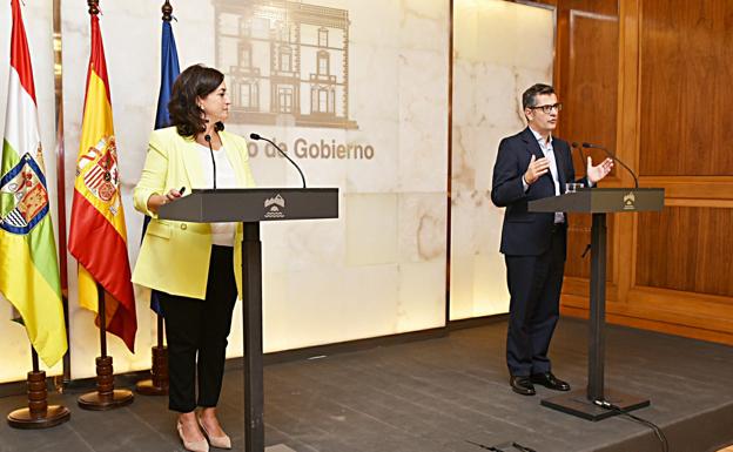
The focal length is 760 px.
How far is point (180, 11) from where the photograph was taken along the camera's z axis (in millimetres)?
4379

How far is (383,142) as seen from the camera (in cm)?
529

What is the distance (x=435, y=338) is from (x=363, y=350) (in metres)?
0.65

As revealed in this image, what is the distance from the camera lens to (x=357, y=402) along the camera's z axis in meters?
3.97

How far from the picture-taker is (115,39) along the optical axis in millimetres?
4168

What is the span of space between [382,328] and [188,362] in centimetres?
237

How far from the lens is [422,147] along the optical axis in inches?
217

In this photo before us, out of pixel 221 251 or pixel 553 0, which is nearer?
pixel 221 251

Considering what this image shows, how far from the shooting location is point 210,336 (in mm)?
3201

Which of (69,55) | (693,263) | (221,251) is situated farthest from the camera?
(693,263)

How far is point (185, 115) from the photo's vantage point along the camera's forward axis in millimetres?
3037

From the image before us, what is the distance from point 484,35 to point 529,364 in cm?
293

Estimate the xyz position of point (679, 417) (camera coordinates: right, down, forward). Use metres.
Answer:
(1.53, 0.93, 3.70)

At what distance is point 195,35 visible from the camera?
445cm

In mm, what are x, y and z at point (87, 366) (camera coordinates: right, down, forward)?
(-1540, 778, 4191)

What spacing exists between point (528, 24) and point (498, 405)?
360 cm

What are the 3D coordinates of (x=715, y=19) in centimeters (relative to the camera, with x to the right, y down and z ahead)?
(245, -145, 532)

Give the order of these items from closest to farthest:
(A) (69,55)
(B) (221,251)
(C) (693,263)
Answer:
(B) (221,251)
(A) (69,55)
(C) (693,263)

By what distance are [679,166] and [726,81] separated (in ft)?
2.21

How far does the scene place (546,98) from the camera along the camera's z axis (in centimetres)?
390

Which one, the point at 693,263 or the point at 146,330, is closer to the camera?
the point at 146,330

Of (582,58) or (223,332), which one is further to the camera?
(582,58)

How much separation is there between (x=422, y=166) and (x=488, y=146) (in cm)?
81
